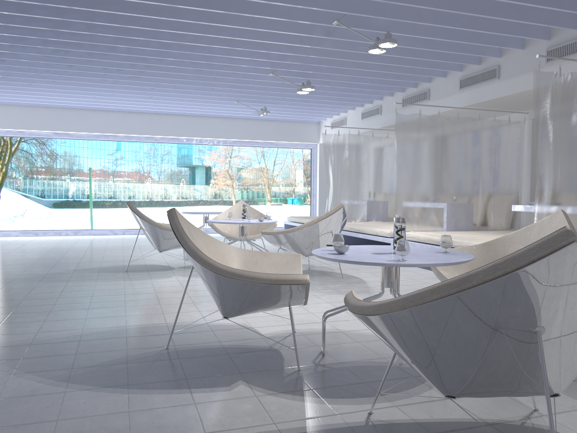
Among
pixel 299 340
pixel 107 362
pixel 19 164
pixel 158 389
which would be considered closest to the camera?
pixel 158 389

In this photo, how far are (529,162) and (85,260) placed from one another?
591 cm

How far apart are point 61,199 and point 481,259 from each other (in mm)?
10098

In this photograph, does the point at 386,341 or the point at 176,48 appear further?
the point at 176,48

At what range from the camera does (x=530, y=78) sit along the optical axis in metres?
5.41

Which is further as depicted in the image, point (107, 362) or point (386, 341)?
point (107, 362)

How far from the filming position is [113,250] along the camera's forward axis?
24.3 feet

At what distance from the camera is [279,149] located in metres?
12.7

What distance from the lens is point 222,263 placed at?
2.90 m

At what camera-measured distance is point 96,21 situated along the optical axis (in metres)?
4.75

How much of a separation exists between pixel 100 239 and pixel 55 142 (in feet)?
11.3

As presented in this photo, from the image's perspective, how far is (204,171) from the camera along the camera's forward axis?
1216cm

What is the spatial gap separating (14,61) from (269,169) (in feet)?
23.0

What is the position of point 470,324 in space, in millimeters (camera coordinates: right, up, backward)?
(499, -296, -1372)

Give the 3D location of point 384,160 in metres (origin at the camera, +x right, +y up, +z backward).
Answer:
(1.65, 0.96, -8.58)

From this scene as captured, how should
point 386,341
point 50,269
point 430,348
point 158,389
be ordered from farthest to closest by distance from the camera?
1. point 50,269
2. point 158,389
3. point 386,341
4. point 430,348

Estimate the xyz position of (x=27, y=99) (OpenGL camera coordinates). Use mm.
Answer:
(-4681, 2095, -8956)

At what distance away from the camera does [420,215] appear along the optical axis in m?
6.27

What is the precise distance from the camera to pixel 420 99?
738 cm

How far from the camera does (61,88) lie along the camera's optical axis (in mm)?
7855

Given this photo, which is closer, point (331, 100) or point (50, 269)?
point (50, 269)

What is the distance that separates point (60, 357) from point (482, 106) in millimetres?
5753

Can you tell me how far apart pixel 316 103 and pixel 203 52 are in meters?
3.42
